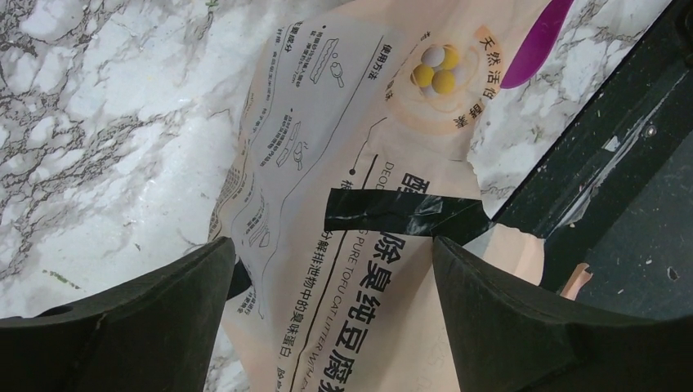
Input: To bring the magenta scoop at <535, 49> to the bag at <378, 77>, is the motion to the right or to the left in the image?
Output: left
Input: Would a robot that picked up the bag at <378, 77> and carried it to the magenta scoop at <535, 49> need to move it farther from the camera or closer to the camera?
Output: farther
